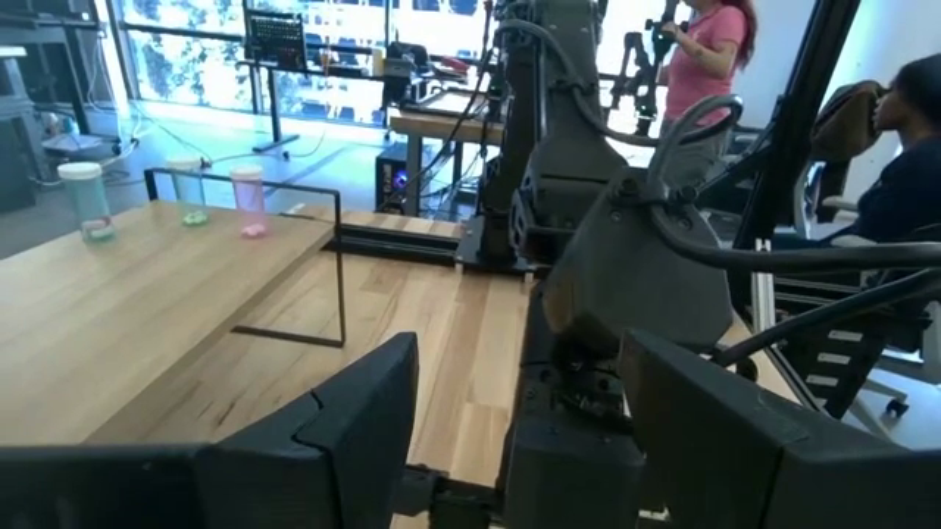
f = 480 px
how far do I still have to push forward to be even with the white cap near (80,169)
approx. 28.1 centimeters
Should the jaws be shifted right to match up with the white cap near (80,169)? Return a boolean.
false
